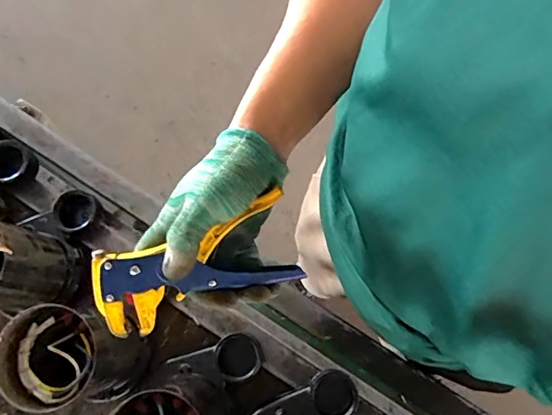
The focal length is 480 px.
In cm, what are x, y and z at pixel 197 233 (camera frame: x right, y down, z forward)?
(-5.8, 1.9, 35.8)

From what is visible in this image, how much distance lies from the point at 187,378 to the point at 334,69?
376mm

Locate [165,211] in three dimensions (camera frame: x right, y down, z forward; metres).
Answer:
(-0.089, 0.003, 0.391)

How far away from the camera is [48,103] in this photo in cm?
145.8

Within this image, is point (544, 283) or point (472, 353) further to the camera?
point (472, 353)

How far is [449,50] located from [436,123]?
45mm

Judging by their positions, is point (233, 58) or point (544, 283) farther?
point (233, 58)

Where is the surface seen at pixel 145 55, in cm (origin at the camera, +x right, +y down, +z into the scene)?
(-42.8, -49.7, 158.2)

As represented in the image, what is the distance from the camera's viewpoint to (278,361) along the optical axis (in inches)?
23.23

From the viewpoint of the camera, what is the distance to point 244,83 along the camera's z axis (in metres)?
1.560

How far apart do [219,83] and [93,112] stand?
399 mm

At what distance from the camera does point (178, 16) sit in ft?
5.351

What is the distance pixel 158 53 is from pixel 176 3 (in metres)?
0.198

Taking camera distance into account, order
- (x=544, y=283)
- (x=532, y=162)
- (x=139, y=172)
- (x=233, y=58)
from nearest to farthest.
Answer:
1. (x=532, y=162)
2. (x=544, y=283)
3. (x=139, y=172)
4. (x=233, y=58)

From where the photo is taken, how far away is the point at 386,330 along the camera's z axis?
48.5cm

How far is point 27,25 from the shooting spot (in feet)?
4.991

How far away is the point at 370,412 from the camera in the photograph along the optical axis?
0.568 meters

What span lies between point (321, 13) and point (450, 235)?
0.211 m

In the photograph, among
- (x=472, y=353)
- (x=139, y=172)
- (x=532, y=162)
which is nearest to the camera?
(x=532, y=162)

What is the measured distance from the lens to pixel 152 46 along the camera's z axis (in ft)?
5.240

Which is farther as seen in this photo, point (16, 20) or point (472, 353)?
point (16, 20)

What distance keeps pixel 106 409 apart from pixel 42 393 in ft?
0.510

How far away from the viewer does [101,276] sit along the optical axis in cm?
37.7
